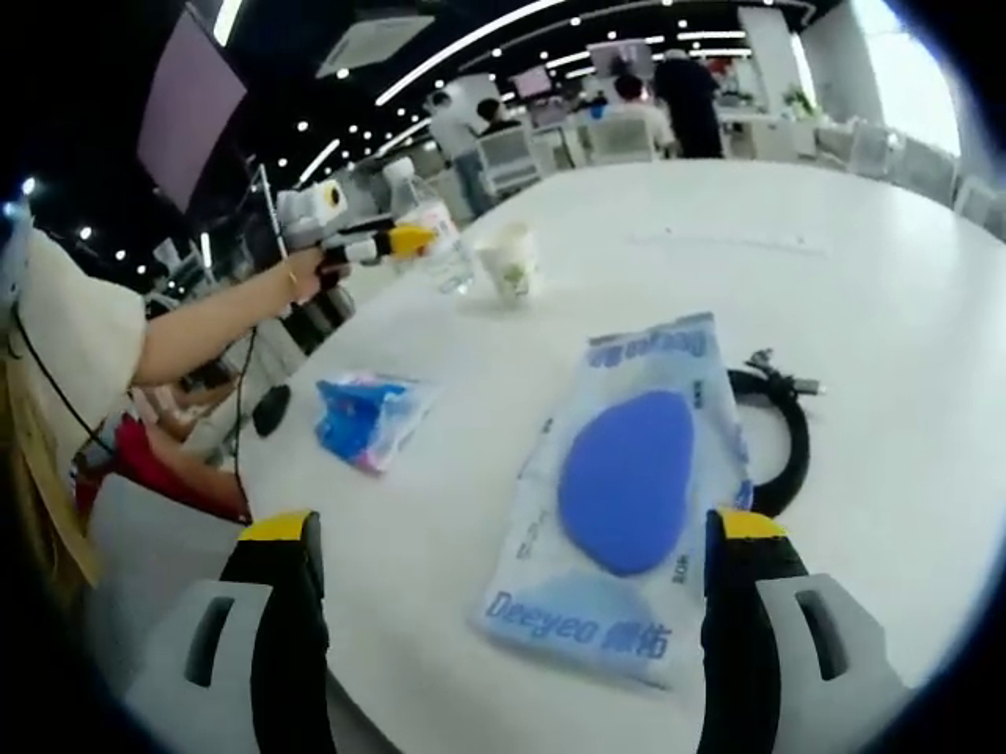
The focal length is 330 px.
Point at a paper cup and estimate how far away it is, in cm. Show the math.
Pixel: (511, 259)
Edges: (490, 276), (535, 250)
Size in pixels = sqrt((535 - 490)^2 + (276 - 250)^2) = 52 px
Actual size ≈ 5.7 cm
Depth = focal length * actual size / size in pixels = 330 * 5.7 / 52 = 36.2 cm
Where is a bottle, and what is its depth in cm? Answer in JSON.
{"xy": [440, 245], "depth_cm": 33.9}
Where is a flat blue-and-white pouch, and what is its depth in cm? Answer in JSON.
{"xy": [629, 486], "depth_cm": 16.0}
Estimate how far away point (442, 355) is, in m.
0.361
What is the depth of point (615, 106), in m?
1.698
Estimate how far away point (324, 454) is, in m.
0.307
